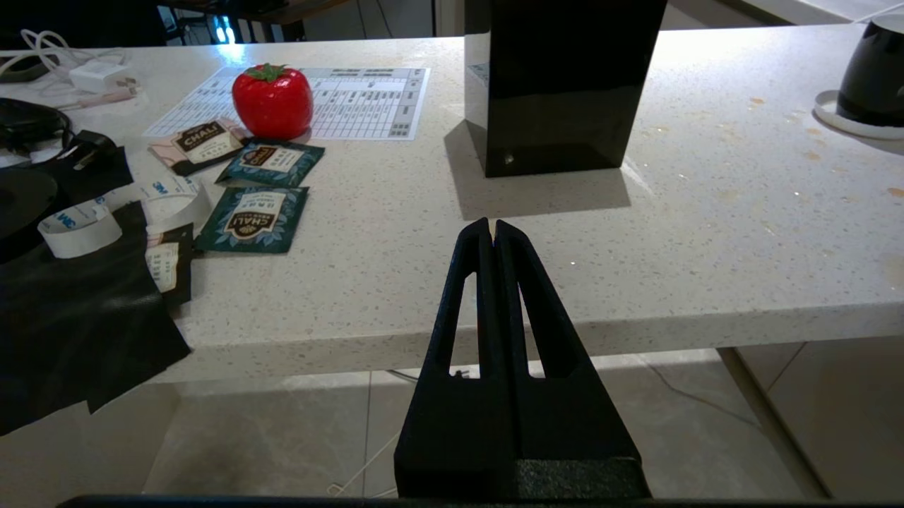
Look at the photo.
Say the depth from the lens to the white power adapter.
roughly 57.6 centimetres

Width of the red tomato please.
roughly 7.4 centimetres

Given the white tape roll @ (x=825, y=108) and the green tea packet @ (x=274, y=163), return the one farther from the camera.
the white tape roll

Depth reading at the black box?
roughly 37.2 centimetres

